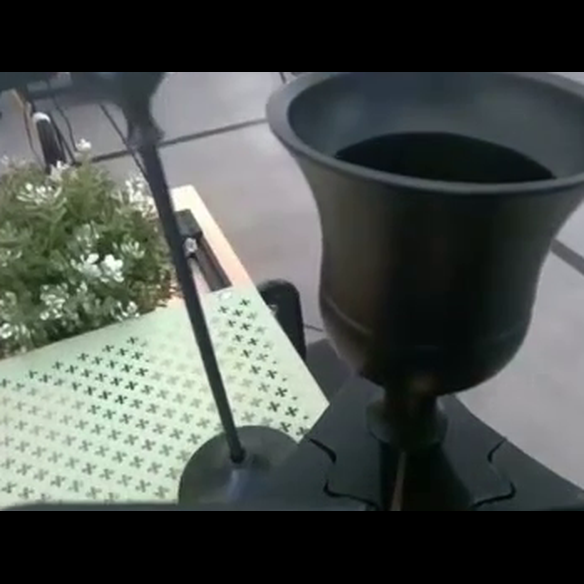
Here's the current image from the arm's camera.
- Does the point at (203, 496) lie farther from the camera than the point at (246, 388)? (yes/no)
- no
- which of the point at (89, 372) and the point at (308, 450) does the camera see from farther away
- the point at (89, 372)
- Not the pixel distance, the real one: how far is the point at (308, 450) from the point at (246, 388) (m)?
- 0.266 metres
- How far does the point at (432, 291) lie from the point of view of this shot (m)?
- 0.062 metres
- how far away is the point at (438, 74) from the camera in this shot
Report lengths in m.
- 0.080 metres
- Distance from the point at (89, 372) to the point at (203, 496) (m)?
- 0.134 metres
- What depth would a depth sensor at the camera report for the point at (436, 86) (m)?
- 0.080 metres
